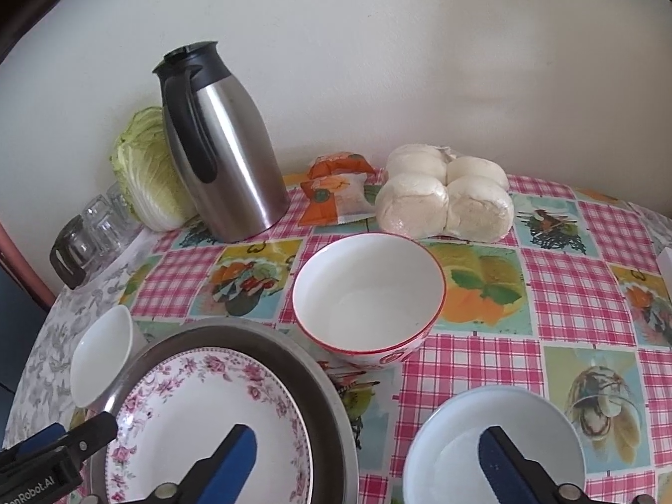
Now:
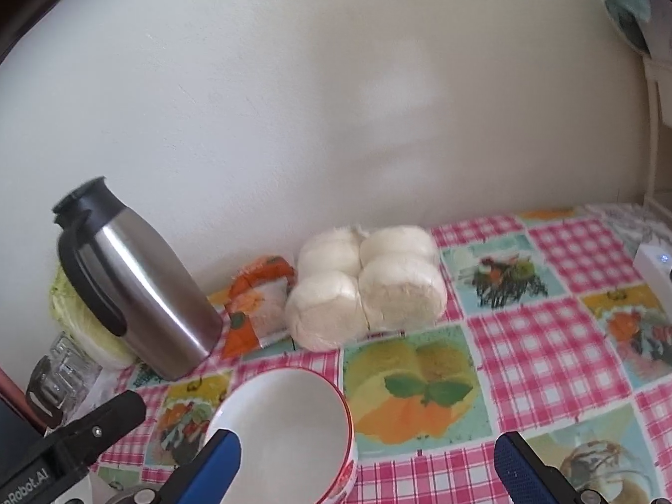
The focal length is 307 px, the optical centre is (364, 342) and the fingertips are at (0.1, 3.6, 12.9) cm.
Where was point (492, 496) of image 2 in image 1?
[527, 381]
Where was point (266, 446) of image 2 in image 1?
[345, 296]
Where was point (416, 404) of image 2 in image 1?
[476, 296]
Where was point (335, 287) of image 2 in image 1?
[431, 186]
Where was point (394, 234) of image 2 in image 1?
[480, 163]
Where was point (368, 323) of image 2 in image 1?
[445, 224]
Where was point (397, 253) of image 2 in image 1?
[482, 178]
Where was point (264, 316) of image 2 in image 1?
[348, 197]
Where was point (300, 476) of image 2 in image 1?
[376, 325]
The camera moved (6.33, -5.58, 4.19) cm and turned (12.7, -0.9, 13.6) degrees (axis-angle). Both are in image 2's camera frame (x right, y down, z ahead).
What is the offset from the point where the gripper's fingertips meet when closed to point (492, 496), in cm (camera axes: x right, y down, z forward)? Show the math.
Match in image 1: (527, 381)
Lens distortion: too large to triangulate
Estimated depth ≈ 17.6 cm
Right of the camera ≈ 8.6 cm
Down from the camera ≈ 10.5 cm
Offset = (right, down, depth) - fingertips = (8.6, 10.5, 17.6) - (0.1, 3.6, 12.9) = (8.5, 6.9, 4.7) cm
Between the fingers? no
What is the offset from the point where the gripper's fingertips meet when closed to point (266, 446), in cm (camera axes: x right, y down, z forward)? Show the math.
Match in image 1: (345, 296)
Lens distortion: too large to triangulate
Estimated depth ≈ 23.6 cm
Right of the camera ≈ -8.2 cm
Down from the camera ≈ 8.7 cm
Offset = (right, down, depth) - fingertips = (-8.2, 8.7, 23.6) - (0.1, 3.6, 12.9) = (-8.3, 5.1, 10.7) cm
Between the fingers? no
